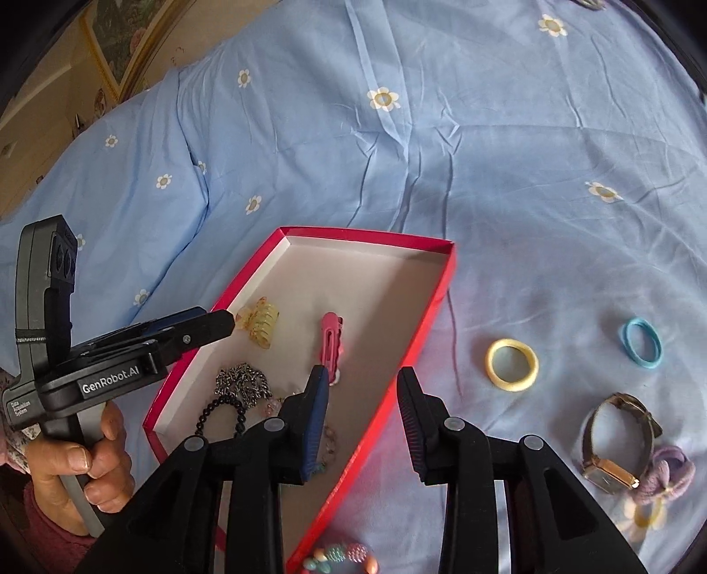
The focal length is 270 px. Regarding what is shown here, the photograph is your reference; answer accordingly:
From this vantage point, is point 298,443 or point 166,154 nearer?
point 298,443

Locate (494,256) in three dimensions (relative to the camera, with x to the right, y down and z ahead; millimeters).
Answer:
(121, -41, 220)

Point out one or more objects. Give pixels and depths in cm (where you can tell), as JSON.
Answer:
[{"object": "watch", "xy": [614, 441]}, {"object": "bed", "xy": [486, 154], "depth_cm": 29.5}]

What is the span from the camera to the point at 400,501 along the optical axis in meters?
0.127

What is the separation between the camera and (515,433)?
12.8 centimetres

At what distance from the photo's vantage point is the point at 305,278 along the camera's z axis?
278 millimetres

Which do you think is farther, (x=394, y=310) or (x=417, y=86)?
(x=417, y=86)

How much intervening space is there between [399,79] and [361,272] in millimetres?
319

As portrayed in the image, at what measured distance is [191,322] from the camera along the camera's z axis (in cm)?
14.1

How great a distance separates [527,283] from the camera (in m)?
0.191

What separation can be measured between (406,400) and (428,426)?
0.066ft

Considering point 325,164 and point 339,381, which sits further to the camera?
point 325,164

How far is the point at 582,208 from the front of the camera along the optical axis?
195 mm

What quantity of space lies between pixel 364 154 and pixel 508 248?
27.3 cm

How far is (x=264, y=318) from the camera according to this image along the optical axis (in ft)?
0.768

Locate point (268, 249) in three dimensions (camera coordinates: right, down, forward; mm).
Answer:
(-107, -64, 305)

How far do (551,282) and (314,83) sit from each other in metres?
0.454

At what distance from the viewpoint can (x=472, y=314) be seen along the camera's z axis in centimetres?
19.7
